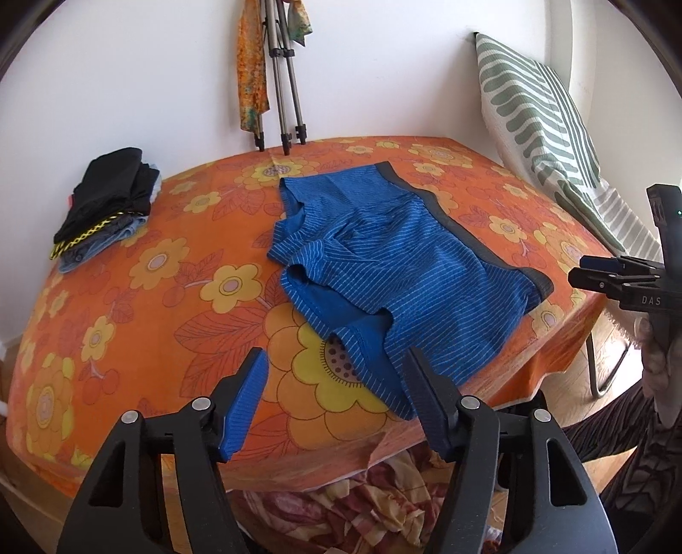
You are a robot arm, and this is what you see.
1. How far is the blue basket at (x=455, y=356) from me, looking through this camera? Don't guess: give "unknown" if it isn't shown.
unknown
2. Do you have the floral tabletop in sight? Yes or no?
Yes
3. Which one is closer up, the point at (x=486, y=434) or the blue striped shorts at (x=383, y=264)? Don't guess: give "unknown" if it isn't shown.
The point at (x=486, y=434)
